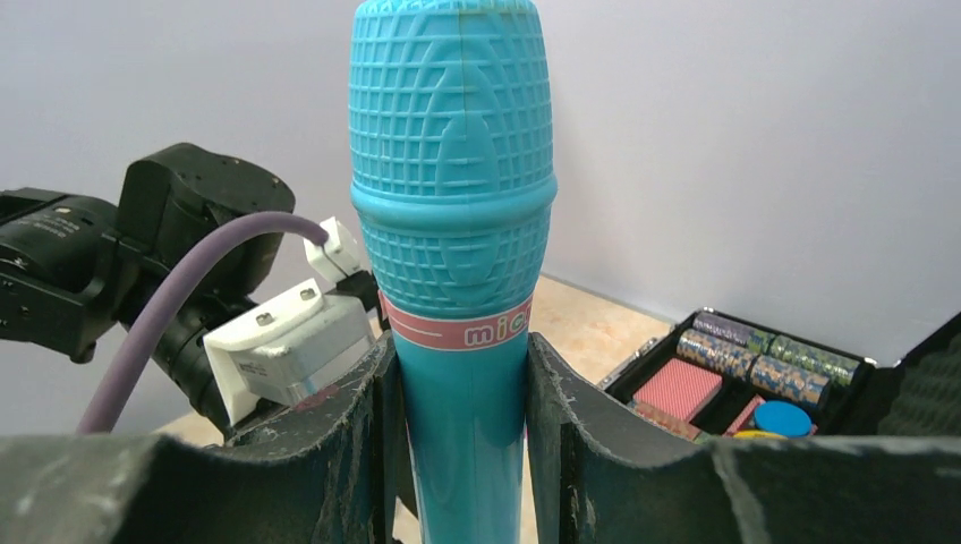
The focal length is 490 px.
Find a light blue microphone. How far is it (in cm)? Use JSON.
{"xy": [451, 138], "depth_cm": 8.8}
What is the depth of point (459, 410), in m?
0.12
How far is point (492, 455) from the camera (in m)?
0.13
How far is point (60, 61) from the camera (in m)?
0.56
